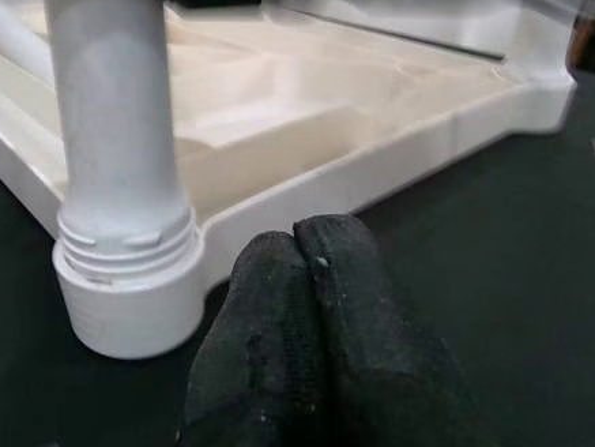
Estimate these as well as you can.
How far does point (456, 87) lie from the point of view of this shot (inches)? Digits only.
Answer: 15.7
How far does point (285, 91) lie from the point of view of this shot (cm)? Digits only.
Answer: 42.1
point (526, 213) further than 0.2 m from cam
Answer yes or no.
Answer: Yes.
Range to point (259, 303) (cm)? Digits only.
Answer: 7.0
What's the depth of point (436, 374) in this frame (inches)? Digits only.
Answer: 2.4
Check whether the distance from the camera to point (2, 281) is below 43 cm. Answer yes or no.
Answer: Yes.
